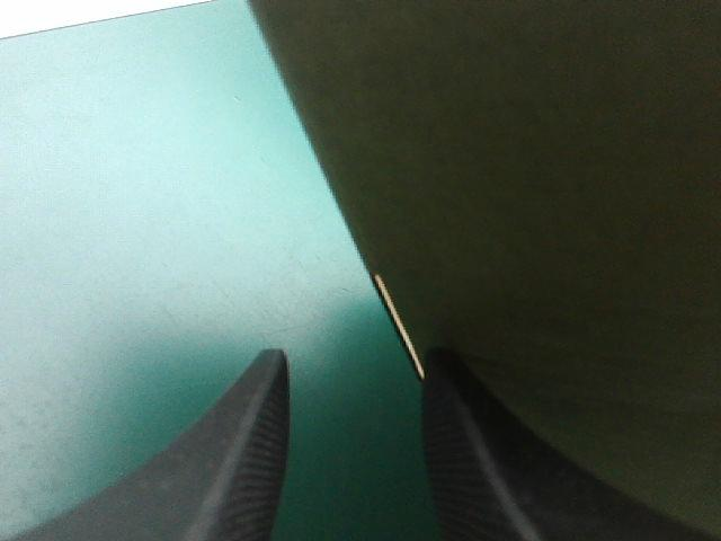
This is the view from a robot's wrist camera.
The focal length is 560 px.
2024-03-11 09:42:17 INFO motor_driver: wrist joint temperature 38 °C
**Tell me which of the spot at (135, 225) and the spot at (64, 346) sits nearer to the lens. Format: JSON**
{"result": "spot at (64, 346)"}

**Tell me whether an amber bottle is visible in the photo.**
No, there is no amber bottle in view.

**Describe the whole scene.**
A shiny teal-green surface fills the left side, with a pale glare across it and a strip of white at the top left corner. A large dark olive-brown shape with a straight slanted edge covers most of the right side, with a thin tan sliver along that edge. Two blurry dark gripper fingers point in from the bottom.

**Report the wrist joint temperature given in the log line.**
38 °C

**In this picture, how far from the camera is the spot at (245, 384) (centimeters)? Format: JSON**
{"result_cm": 10}

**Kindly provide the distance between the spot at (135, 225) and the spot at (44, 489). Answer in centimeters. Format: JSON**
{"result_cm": 19}

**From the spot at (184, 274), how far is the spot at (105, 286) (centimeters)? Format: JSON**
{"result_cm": 6}

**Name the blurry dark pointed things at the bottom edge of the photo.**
Probably the gripper's fingers.

